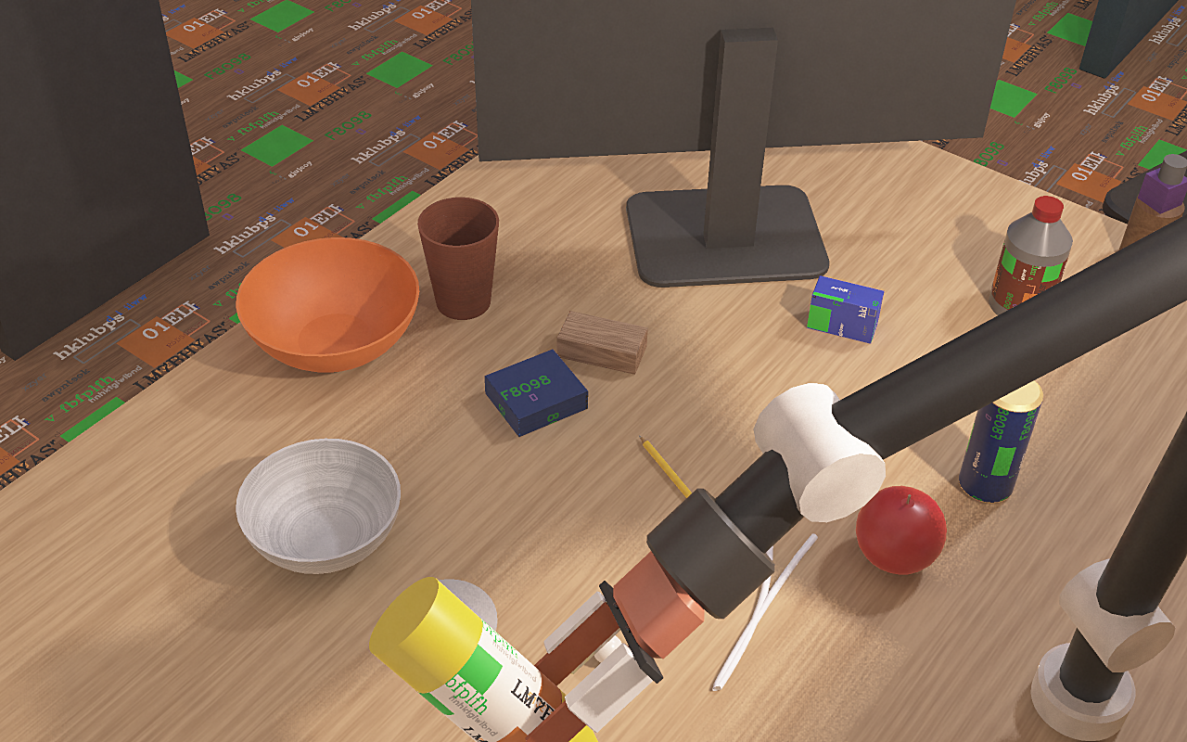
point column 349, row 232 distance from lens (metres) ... 2.85
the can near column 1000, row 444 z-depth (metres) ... 1.34
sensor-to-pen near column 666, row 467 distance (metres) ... 1.41
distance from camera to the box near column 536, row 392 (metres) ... 1.46
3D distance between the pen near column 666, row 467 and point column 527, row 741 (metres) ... 0.54
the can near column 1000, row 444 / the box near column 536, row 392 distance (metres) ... 0.45
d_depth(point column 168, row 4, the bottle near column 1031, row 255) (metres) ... 1.96
